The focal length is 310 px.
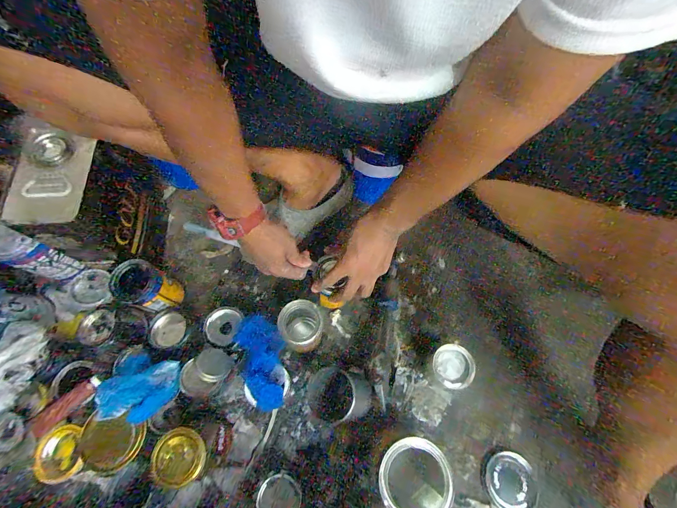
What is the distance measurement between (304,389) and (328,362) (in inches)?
2.57

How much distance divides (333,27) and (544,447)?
0.71 m

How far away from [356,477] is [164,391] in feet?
1.15

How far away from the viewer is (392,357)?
0.60m

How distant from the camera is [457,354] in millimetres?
557

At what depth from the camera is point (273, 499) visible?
1.666ft

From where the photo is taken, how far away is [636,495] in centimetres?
45.5

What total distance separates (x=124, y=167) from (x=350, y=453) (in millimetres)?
625

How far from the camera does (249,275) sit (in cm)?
59.7

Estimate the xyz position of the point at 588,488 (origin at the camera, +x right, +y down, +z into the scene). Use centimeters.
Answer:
(40.7, 38.2, 50.7)

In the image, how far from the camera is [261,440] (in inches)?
21.54

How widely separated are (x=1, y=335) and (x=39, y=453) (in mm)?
196

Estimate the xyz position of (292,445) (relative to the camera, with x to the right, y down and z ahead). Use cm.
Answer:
(-8.1, 33.9, 55.1)

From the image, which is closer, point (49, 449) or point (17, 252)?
point (49, 449)

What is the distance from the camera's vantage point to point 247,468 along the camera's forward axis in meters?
0.53

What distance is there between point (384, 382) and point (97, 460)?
0.46 metres

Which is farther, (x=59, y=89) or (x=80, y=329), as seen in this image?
(x=80, y=329)

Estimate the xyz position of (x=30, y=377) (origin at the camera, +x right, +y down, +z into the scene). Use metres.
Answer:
(-0.469, 0.187, 0.474)

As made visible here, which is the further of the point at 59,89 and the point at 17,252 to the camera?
the point at 17,252

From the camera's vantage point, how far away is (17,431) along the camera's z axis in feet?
1.54

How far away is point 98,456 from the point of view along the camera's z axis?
45.8 cm
